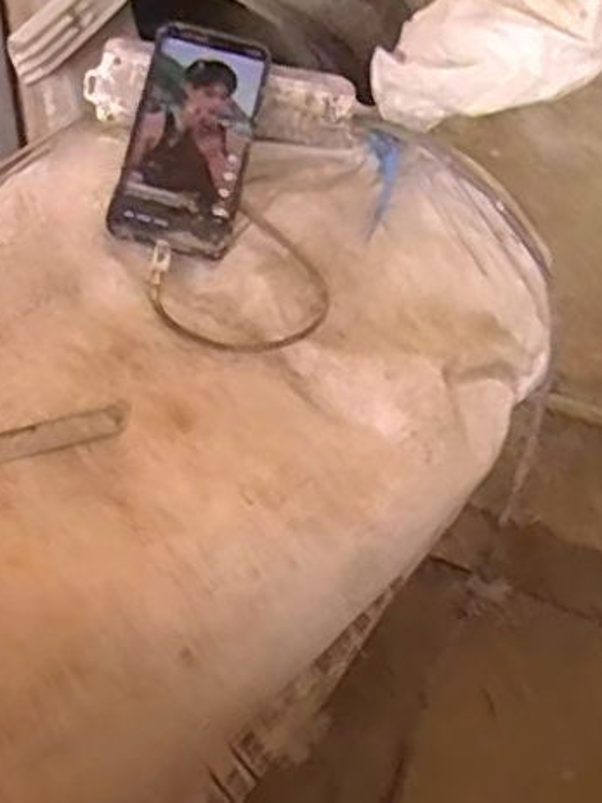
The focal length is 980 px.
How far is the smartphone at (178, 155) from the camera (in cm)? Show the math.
Edges: (232, 36), (175, 252)
Physical size parallel to the image plane ≈ 14.1 cm
Size in the image = √((232 − 175)² + (252 − 36)²) = 223 px
Distance from the camera = focal length × physical size / size in the image = 980 × 14.1 / 223 = 62.0 cm
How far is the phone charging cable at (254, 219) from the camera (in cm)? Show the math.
Edges: (146, 287), (328, 287)
Physical size parallel to the image plane ≈ 10.6 cm
Size in the image = 328 − 146 = 182 px
Distance from the camera = focal length × physical size / size in the image = 980 × 10.6 / 182 = 57.1 cm
